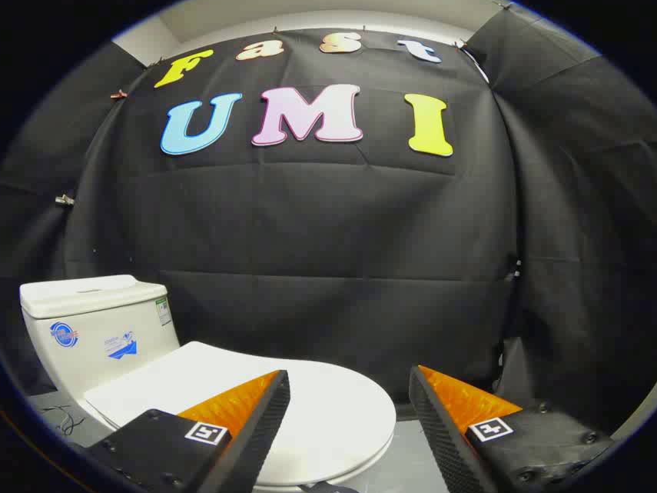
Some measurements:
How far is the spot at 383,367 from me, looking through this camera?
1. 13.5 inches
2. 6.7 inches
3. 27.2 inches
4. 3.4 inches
3
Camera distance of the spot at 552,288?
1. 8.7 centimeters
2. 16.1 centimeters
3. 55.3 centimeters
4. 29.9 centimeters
3
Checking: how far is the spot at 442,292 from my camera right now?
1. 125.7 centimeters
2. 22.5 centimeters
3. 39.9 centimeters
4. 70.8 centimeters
4
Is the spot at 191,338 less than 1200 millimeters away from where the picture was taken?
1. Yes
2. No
1
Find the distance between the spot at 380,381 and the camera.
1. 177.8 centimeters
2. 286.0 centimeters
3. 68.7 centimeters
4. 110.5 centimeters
3
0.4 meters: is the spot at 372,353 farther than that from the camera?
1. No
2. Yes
2
